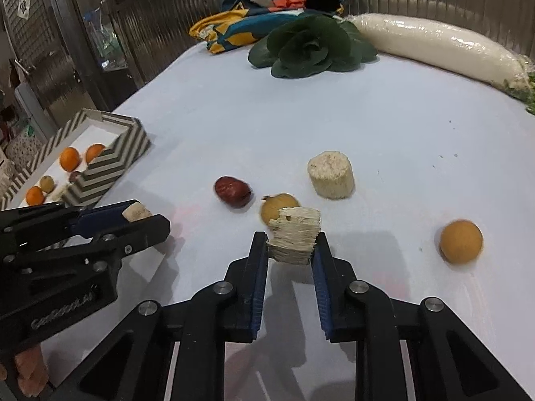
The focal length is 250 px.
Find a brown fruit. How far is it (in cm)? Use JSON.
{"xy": [234, 192], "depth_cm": 16.4}
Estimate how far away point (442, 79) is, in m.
0.262
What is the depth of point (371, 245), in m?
0.140
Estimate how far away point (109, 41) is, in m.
1.347
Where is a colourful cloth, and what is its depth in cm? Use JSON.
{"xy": [265, 1], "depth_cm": 45.2}
